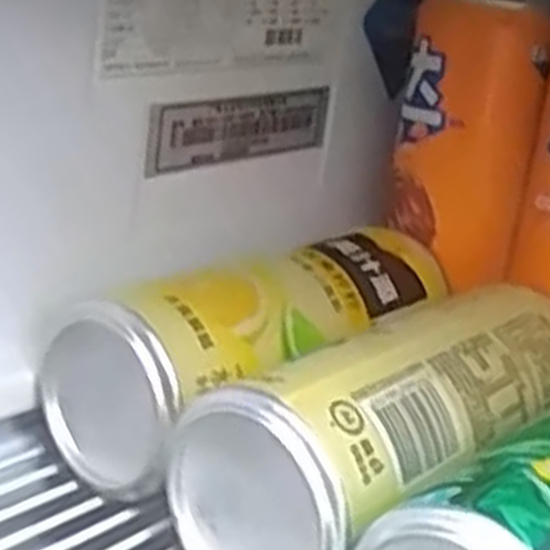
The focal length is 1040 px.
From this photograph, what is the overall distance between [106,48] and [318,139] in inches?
4.78

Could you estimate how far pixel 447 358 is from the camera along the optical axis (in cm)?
28.9

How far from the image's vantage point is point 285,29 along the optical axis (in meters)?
0.370

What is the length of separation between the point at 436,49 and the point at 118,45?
12.0 cm

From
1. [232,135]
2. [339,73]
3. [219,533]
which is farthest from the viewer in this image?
[339,73]

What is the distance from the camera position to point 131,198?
0.342 m

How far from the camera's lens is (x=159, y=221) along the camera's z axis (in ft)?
1.153

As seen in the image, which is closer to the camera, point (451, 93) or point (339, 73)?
point (451, 93)

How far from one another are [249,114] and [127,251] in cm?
6.7

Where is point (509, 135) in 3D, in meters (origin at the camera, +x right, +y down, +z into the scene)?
(0.085, -0.050, 0.373)

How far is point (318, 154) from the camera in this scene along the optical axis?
1.343 ft

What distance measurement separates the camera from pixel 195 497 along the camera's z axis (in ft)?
0.877

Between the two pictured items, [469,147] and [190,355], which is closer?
[190,355]

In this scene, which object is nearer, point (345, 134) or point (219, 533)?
point (219, 533)

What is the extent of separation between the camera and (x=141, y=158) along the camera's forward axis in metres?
0.336

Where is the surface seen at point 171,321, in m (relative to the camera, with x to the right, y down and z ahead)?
(-0.028, 0.012, 0.288)

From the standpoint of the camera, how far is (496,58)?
364 mm

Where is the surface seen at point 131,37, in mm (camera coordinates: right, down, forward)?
(-44, -73, 315)

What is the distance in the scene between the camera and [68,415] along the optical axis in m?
0.295

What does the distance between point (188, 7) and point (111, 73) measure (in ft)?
0.122

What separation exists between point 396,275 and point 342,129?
81 mm

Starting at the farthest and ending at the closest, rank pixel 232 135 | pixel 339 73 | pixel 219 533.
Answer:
pixel 339 73 → pixel 232 135 → pixel 219 533

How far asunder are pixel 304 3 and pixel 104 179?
102 millimetres
